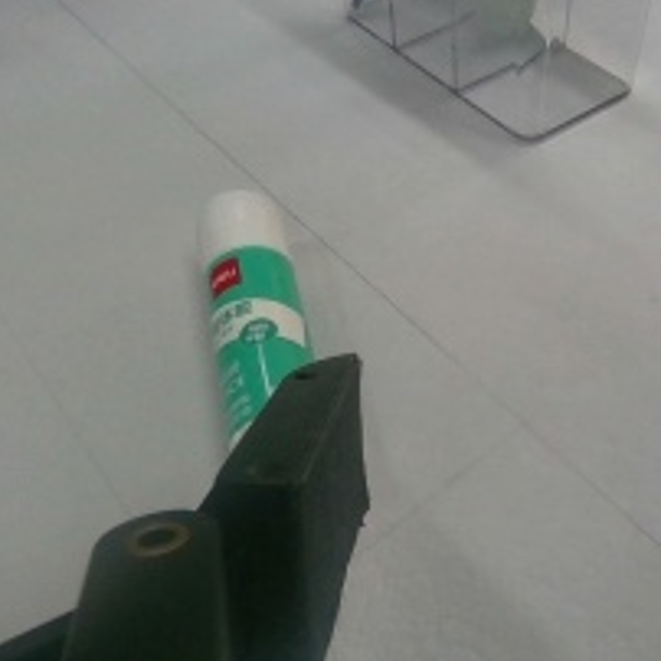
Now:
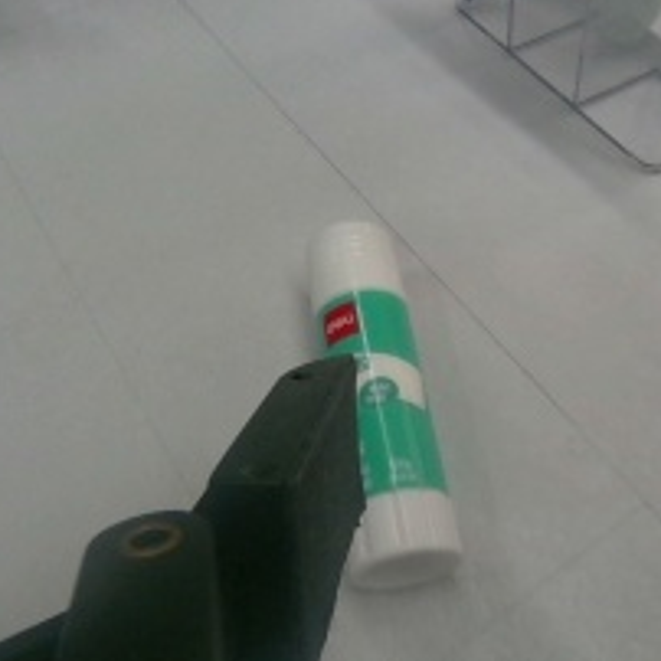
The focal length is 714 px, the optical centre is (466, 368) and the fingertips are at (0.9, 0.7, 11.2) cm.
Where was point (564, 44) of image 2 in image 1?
[445, 40]
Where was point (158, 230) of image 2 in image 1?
[58, 222]
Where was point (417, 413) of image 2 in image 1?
[298, 351]
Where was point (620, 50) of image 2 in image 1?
[496, 43]
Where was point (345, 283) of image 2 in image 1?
[230, 244]
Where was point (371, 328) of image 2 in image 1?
[254, 281]
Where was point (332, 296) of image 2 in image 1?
[217, 254]
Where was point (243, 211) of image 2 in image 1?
[142, 200]
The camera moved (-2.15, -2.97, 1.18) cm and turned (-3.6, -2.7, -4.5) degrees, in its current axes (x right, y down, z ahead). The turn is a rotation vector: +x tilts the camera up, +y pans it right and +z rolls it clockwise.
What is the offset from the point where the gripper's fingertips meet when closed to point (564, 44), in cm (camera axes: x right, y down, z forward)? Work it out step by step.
Match in image 1: (445, 40)
Lens distortion: small
Without the rotation = (445, 40) rotated by (3.6, 2.7, 4.5) degrees = (507, -16)
Disparity in y = -16 - 44 = -60 px
Pixels from centre = -16 - 368 = -384 px
Depth = (focal length × move down - pixels from centre × move ahead) / disparity = (714 × (-2.97) - (-384) × 1.18) / (-60) = (-2120.58 - (-453.12)) / (-60) = -1667.46 / (-60) = 27.8 cm
Right of the camera = (x - centre x) × depth / focal length = (564 - 466) × 27.8 / 714 = 3.8 cm
Down from the camera = (y - centre y) × depth / focal length = (44 - 368) × 27.8 / 714 = -12.6 cm
Offset = (right, down, depth) - fingertips = (3.8, -12.6, 27.8) - (0.9, 0.7, 11.2) = (2.9, -13.3, 16.6) cm
Between the fingers? no
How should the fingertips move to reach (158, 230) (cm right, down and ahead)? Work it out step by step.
Match in image 1: (58, 222)
Lens distortion: small
Without the rotation = (58, 222) rotated by (3.6, 2.7, 4.5) degrees = (110, 149)
Disparity in y = 149 - 230 = -81 px
Pixels from centre = 149 - 368 = -219 px
Depth = (focal length × move down - pixels from centre × move ahead) / disparity = (714 × (-2.97) - (-219) × 1.18) / (-81) = (-2120.58 - (-258.42)) / (-81) = -1862.16 / (-81) = 23.0 cm
Right of the camera = (x - centre x) × depth / focal length = (158 - 466) × 23.0 / 714 = -9.9 cm
Down from the camera = (y - centre y) × depth / focal length = (230 - 368) × 23.0 / 714 = -4.4 cm
Offset = (right, down, depth) - fingertips = (-9.9, -4.4, 23.0) - (0.9, 0.7, 11.2) = (-10.8, -5.1, 11.8) cm
Between the fingers? no
